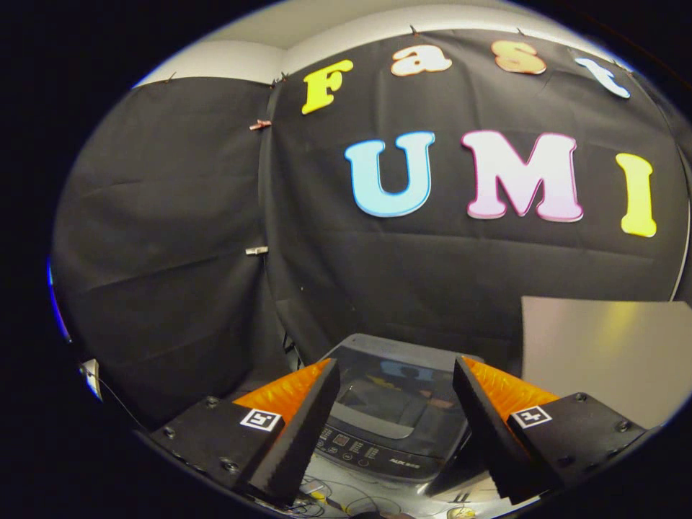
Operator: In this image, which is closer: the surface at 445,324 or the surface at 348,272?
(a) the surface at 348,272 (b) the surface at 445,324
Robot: b
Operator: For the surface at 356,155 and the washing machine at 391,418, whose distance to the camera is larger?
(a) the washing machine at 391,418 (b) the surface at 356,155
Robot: b
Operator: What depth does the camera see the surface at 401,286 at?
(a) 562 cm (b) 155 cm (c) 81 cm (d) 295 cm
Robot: c
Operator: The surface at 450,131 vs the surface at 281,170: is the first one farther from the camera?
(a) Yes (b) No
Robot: b
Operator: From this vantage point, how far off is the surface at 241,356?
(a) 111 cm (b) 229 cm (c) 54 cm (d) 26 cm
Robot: a
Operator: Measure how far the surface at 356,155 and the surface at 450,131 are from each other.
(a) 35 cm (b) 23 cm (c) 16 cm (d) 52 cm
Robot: a
